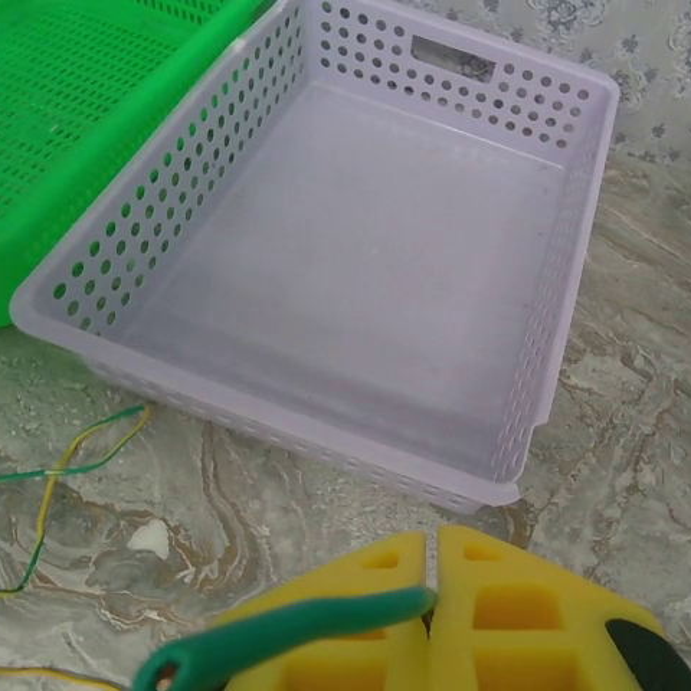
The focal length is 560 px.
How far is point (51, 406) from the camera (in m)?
0.317
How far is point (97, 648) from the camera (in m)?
0.264
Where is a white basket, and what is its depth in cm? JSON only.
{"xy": [331, 265], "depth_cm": 38.9}
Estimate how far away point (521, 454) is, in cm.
26.4
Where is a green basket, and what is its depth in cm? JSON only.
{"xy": [69, 82], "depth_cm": 43.4}
